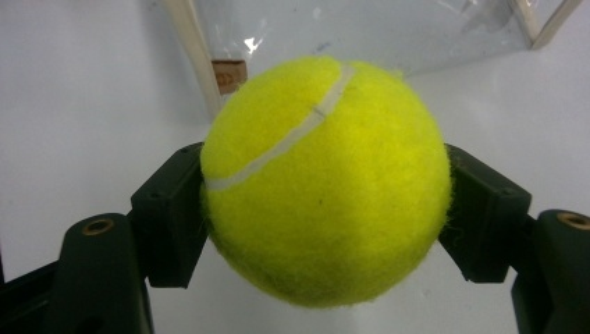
[request] I'd like the distance from the camera to the surface at <138, 244>. Answer in a sentence.
[reply] From the viewpoint of this photo, the surface at <138, 244> is 7.1 cm away.
[request] Give the pixel coordinates of a yellow tennis ball.
[reply] <327, 181>
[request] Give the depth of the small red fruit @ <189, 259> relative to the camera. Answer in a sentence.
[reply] I don't see the small red fruit anywhere in the frame.
